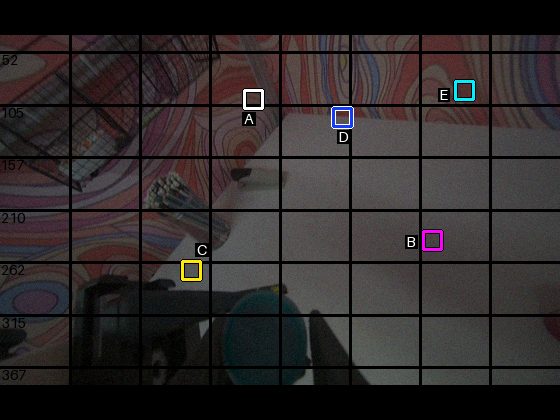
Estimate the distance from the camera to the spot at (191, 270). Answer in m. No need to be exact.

0.49 meters

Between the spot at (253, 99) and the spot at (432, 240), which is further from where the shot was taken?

The spot at (253, 99)

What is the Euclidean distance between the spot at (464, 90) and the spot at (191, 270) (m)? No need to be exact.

0.67 meters

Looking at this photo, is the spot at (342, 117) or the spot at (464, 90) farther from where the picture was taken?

The spot at (342, 117)

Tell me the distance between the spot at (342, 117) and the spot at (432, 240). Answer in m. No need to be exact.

0.38 meters

